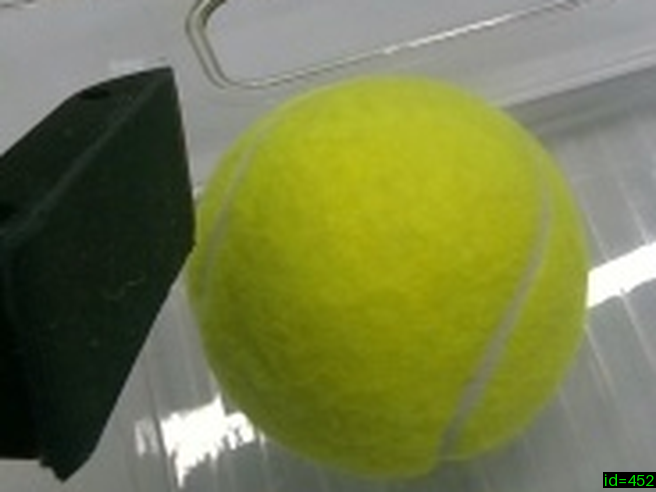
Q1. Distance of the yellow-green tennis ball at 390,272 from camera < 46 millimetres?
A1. no

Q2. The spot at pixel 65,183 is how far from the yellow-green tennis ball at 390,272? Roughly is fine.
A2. Roughly 48 millimetres in a straight line.

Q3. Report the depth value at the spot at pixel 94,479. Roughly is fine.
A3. Looks like 167 millimetres.

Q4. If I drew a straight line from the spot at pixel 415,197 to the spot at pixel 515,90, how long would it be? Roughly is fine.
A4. ~84 millimetres

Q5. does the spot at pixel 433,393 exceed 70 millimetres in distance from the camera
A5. yes

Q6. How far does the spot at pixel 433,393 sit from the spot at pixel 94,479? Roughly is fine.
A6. It's about 84 millimetres.

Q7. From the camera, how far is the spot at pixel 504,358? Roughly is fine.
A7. I'd estimate 114 millimetres.

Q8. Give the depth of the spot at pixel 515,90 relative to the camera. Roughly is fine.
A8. Roughly 184 millimetres.

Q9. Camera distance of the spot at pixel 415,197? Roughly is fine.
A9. 113 millimetres from the camera.

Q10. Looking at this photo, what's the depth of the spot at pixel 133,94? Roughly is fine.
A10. Depth: 93 millimetres.

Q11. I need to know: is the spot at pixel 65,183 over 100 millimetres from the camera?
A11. no

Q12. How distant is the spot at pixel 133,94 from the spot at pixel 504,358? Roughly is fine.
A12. Somewhere around 63 millimetres.

